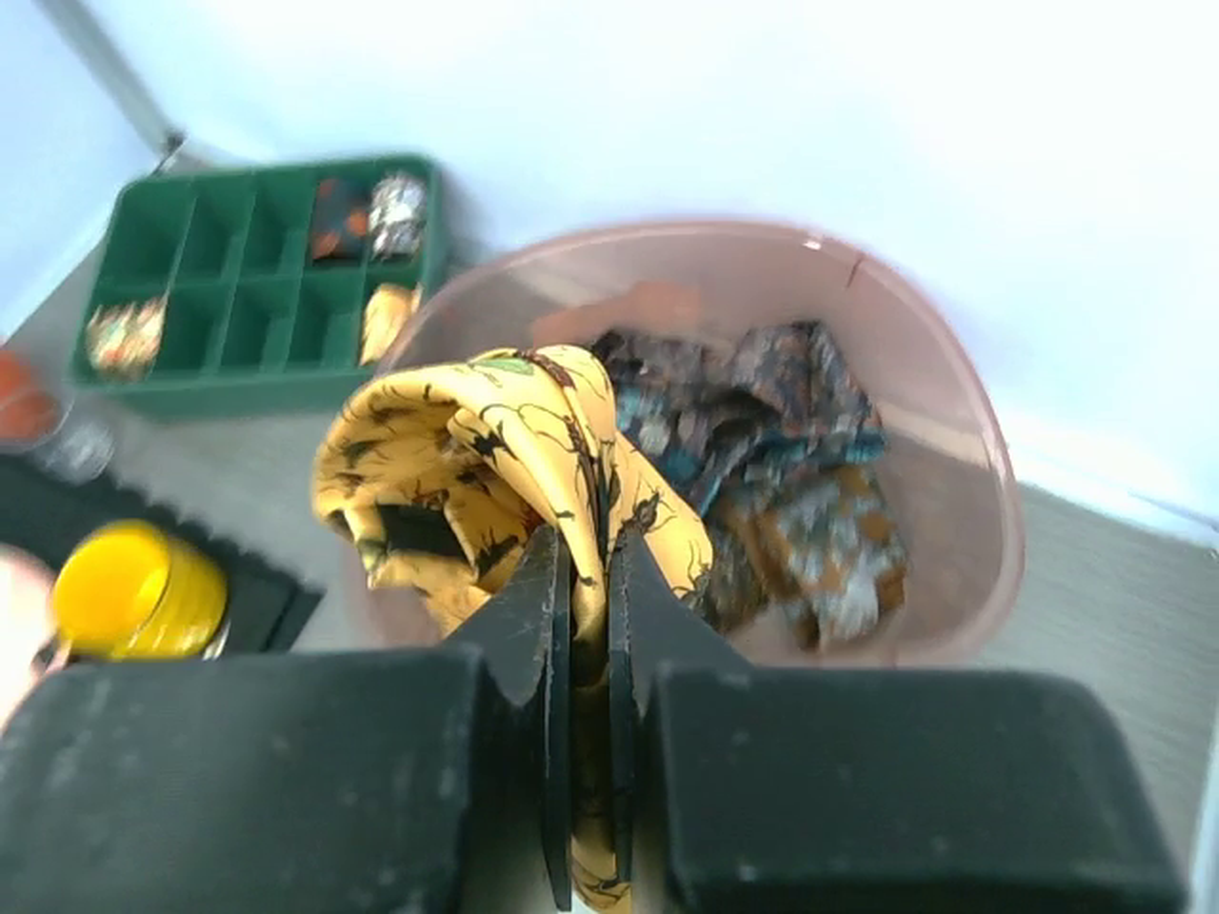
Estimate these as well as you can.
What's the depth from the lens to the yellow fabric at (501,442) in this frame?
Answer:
0.122 metres.
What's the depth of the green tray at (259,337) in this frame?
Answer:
0.703 metres.
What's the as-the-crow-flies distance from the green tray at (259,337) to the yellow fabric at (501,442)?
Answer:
0.670 metres.
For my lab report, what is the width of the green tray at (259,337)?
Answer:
0.315 metres.
